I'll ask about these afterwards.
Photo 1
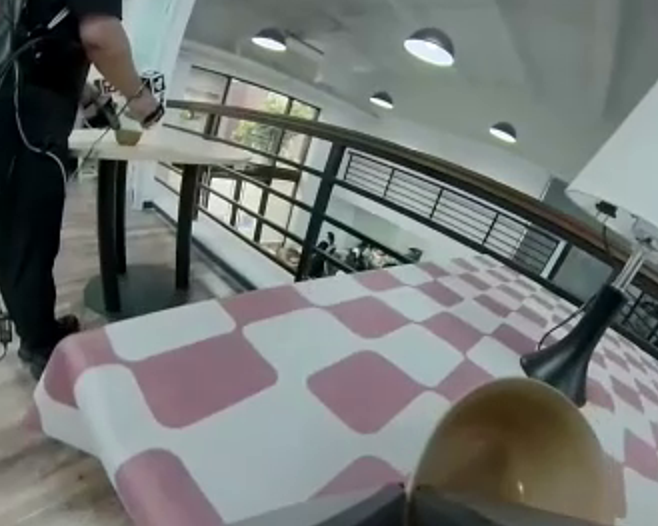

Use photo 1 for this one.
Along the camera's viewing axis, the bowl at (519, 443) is 10.9 centimeters out.
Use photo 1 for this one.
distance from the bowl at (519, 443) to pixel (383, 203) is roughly 125.1 centimeters
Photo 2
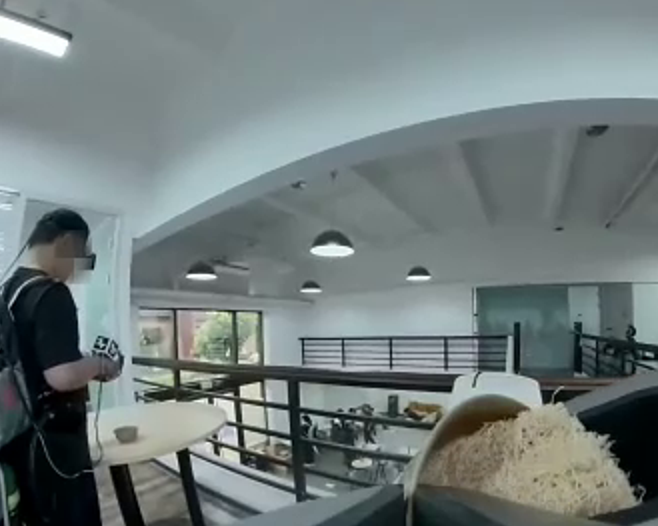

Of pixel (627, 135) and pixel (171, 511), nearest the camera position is pixel (171, 511).
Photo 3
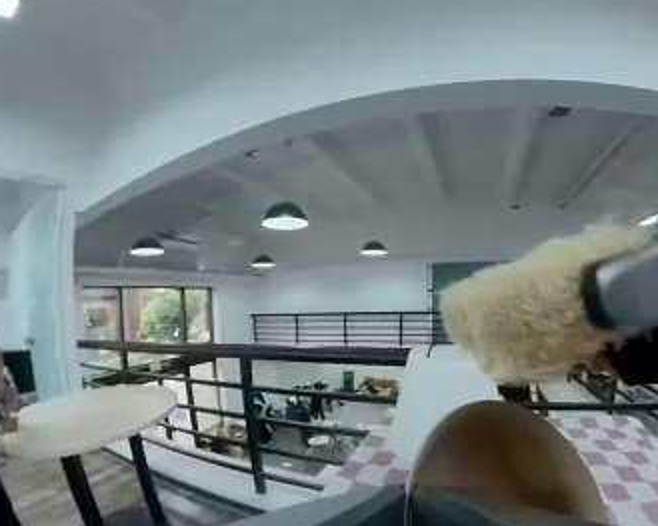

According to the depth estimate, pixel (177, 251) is 576.8 centimeters from the camera.
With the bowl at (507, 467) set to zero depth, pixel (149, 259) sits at 583.4 centimeters.
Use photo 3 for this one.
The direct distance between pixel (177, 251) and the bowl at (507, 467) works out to 639.5 centimeters.
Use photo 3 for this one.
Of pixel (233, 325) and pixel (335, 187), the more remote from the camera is pixel (233, 325).
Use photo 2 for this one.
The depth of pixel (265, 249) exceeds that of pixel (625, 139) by 396.6 centimeters.
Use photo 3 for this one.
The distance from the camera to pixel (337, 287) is 773.8 centimeters.
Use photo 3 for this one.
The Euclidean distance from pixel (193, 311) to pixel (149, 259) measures 215.4 centimeters.
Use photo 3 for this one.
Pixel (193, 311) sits 765.8 centimeters from the camera.
